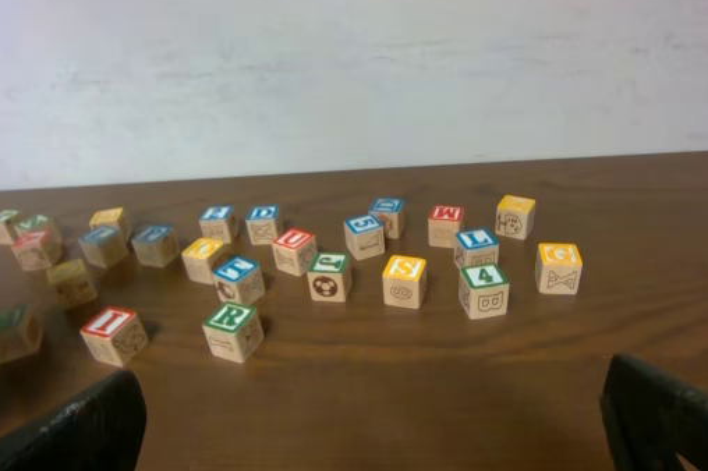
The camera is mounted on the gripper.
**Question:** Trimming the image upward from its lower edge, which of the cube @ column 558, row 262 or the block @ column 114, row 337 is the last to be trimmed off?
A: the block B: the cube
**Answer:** B

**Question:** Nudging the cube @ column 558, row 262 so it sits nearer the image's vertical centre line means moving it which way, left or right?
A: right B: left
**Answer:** B

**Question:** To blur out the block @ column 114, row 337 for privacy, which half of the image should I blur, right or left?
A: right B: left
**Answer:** B

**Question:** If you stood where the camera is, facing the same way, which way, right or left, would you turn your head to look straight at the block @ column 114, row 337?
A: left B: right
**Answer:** A

